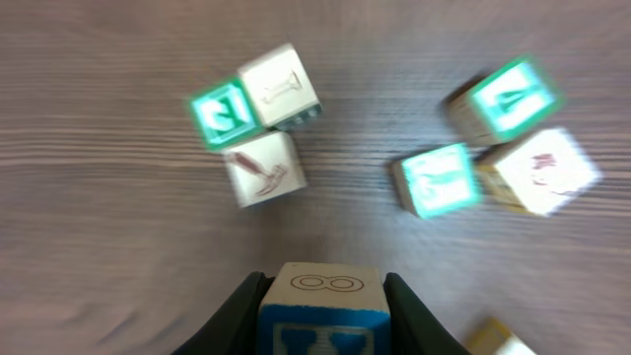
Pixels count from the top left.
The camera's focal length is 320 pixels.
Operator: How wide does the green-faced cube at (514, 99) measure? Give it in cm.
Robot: about 3.0 cm
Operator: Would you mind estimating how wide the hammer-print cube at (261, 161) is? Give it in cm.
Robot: about 3.4 cm
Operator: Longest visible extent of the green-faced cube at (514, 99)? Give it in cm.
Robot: about 5.6 cm
